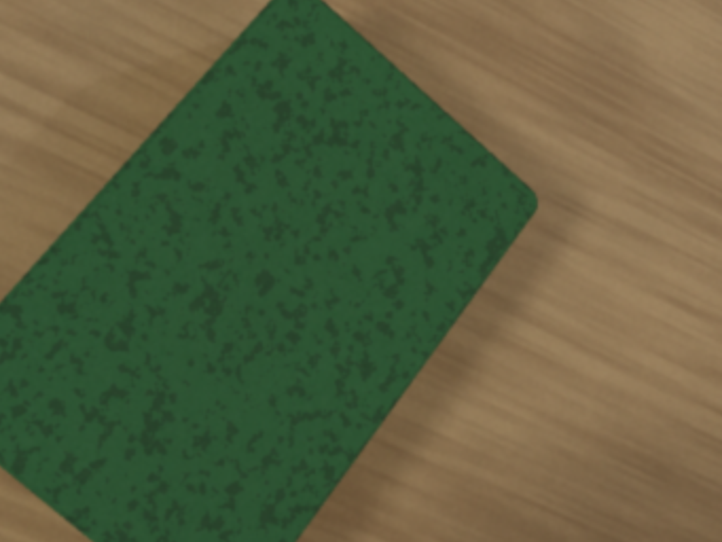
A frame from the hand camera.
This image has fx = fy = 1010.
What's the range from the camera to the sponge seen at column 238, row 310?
Roughly 16.5 centimetres from the viewpoint.

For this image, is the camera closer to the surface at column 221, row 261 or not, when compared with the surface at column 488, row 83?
Yes

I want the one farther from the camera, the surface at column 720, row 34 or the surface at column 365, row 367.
The surface at column 720, row 34 is deeper.

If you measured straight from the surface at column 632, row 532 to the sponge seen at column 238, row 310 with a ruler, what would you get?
Somewhere around 10.5 centimetres.

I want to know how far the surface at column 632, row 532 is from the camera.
Approximately 22.0 centimetres.

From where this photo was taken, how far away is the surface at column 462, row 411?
It's roughly 21.0 centimetres from the lens.

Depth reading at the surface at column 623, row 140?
22.8 centimetres or so.

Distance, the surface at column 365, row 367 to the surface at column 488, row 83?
7.8 centimetres or so.

